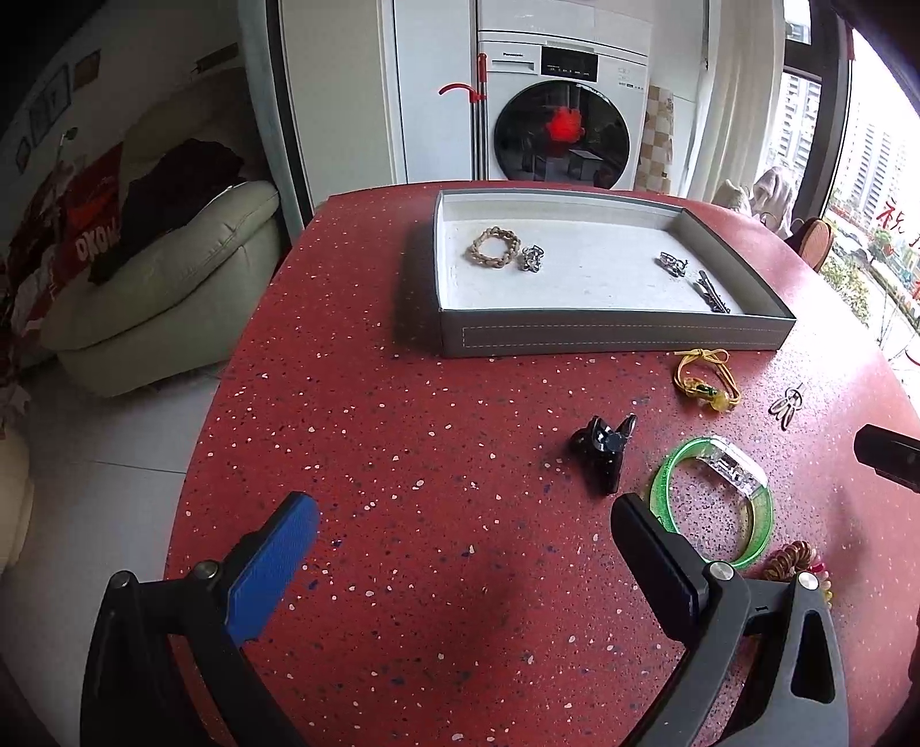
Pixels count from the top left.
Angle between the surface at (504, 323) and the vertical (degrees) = 2
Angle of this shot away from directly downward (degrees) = 42
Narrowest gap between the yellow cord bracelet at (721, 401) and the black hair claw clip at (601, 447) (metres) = 0.05
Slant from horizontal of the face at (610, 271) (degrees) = 0
